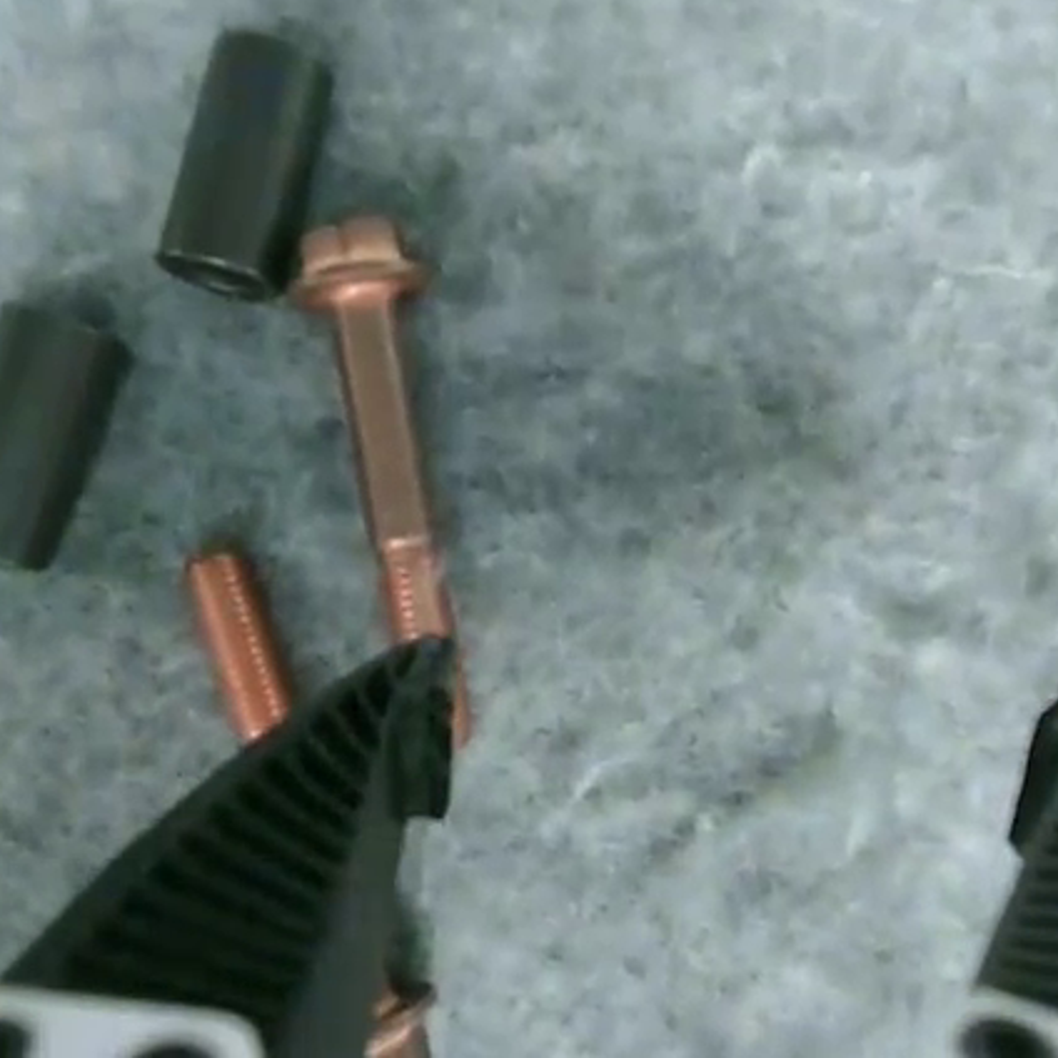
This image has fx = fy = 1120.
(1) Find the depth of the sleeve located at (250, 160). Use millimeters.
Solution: 156 mm
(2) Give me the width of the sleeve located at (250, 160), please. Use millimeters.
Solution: 18 mm
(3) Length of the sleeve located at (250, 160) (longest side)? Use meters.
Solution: 0.037 m
